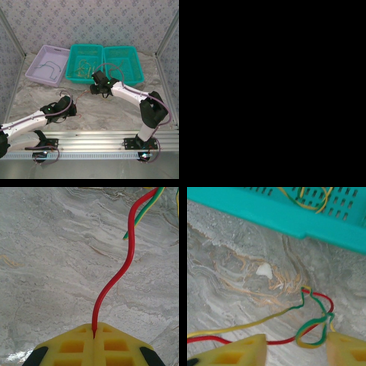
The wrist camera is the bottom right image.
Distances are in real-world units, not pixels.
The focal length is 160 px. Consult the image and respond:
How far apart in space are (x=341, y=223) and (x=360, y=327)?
0.442 ft

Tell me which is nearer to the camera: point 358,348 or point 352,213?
point 358,348

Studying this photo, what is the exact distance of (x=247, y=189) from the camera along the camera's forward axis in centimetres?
21.9

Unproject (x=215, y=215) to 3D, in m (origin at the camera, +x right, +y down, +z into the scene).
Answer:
(-0.081, -0.082, 0.230)

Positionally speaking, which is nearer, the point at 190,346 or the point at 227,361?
the point at 227,361

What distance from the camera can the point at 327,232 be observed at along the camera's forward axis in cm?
8.4

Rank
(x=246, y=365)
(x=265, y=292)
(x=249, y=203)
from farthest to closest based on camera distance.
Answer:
1. (x=265, y=292)
2. (x=249, y=203)
3. (x=246, y=365)

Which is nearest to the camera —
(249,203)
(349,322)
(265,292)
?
(249,203)

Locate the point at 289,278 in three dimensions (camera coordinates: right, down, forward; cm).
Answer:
(1.6, 0.3, 19.6)

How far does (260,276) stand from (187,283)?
100 millimetres

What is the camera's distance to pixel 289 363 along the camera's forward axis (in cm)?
18.4

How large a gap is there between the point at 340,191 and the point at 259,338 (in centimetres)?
19.2

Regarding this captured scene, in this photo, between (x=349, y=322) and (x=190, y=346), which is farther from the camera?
(x=190, y=346)

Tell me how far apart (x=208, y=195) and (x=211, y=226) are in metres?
0.13

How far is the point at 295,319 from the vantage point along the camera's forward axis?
0.19m

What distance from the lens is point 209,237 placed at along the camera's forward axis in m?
0.23

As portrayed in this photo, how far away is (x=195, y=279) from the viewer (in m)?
0.23

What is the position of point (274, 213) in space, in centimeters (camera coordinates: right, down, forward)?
(-0.1, -3.6, 9.3)

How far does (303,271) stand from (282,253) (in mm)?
34

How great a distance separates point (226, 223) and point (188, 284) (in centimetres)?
9.4

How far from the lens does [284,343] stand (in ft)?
0.62

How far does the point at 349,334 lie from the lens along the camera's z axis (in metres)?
0.17

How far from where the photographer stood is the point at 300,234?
8.9cm
